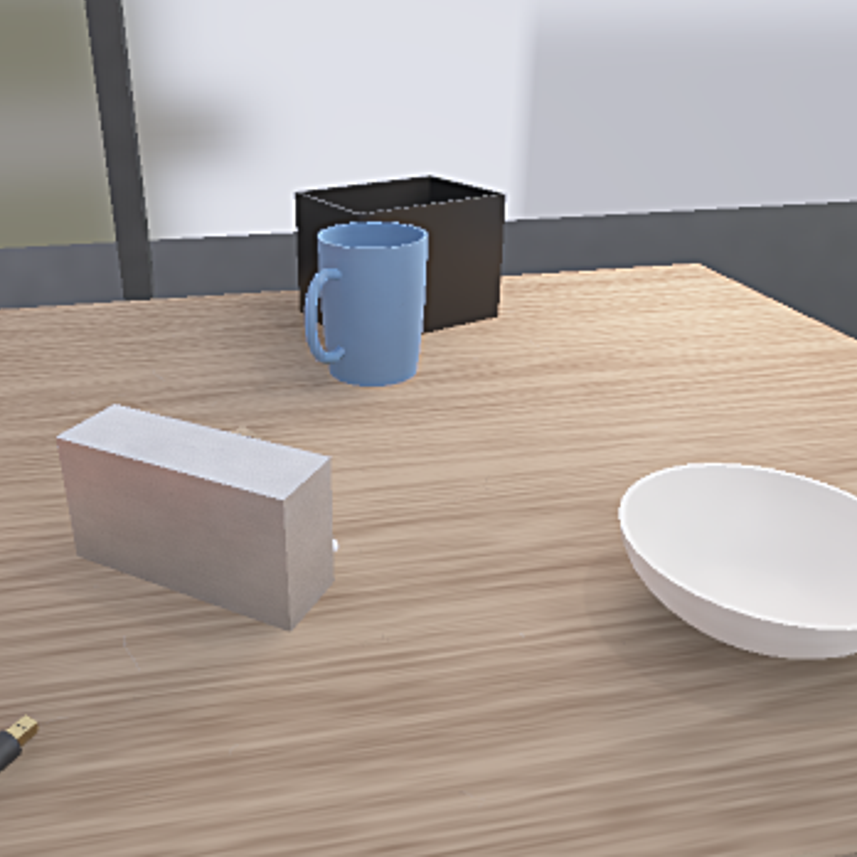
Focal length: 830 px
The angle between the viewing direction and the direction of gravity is 63 deg.
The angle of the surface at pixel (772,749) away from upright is 90 deg.
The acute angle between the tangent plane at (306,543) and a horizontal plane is 90 deg.
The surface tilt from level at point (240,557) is 90 deg.
